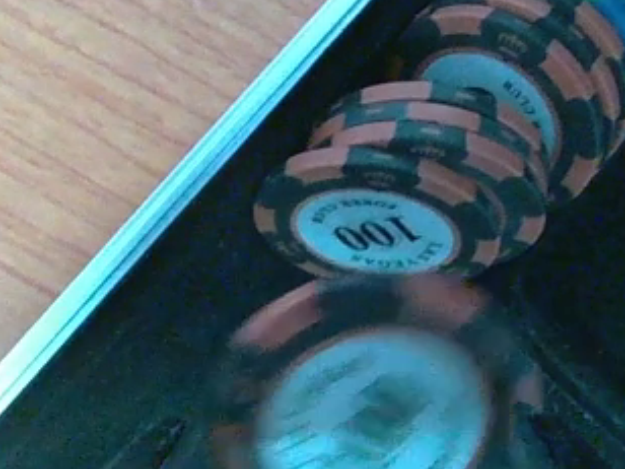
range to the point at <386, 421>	95 mm
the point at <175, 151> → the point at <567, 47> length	72 mm
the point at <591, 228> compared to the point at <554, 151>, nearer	The point at <554, 151>
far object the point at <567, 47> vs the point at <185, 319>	The point at <185, 319>
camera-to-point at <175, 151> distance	147 mm
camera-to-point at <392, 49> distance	128 mm
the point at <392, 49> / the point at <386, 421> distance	62 mm
